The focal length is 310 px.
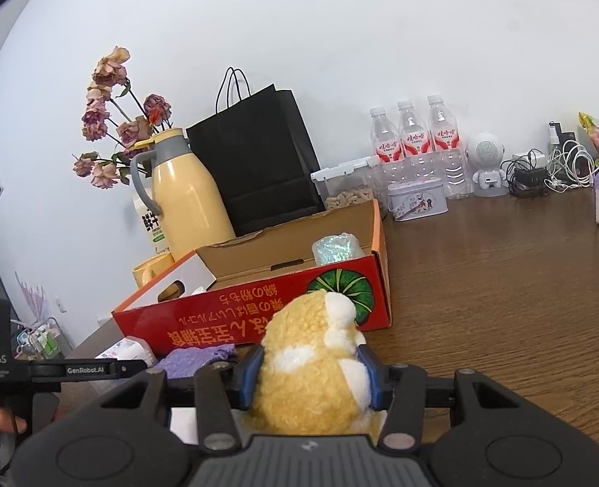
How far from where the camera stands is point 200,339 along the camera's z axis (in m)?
0.30

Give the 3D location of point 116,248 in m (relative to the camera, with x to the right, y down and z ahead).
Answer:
(-0.692, 0.002, 1.012)

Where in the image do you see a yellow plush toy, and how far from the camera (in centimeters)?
(310,373), 9.3 centimeters

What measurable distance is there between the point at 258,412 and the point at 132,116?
99.7 centimetres

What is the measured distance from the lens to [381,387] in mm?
88

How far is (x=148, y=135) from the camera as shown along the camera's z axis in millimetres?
604

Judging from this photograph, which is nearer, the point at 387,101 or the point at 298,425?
the point at 298,425

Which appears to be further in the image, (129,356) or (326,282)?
(129,356)

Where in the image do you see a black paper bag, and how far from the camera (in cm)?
(253,160), 62.9 cm

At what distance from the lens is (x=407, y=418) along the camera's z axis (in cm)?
5.9

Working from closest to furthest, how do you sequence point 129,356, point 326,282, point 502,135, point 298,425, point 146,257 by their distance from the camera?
1. point 298,425
2. point 326,282
3. point 129,356
4. point 502,135
5. point 146,257

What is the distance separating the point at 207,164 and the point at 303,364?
656 millimetres

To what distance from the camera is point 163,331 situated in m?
0.31

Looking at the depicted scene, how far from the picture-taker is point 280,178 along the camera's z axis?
619mm

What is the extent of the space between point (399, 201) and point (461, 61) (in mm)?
373

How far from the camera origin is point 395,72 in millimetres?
577

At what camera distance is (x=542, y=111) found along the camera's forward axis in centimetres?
48.8

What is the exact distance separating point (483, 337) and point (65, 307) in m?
1.87

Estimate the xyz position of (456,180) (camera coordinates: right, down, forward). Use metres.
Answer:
(0.326, -0.140, 0.574)
